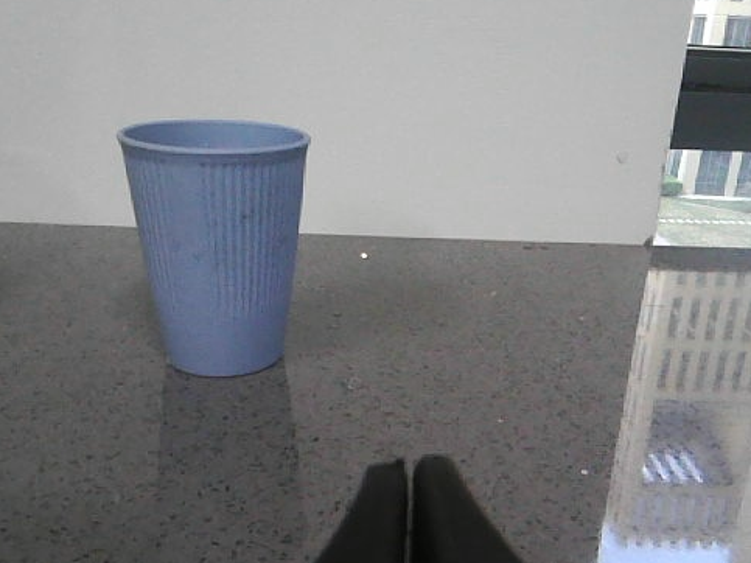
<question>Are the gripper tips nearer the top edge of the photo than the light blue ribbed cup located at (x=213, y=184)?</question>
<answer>No.</answer>
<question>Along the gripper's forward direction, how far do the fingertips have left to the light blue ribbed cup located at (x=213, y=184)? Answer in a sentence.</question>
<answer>In the gripper's forward direction, the gap from the tips to the light blue ribbed cup measures 21cm.</answer>
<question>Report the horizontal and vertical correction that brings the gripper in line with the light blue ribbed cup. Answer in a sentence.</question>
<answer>Centering the claw on the light blue ribbed cup means moving it 8cm to the left and 1cm up.</answer>
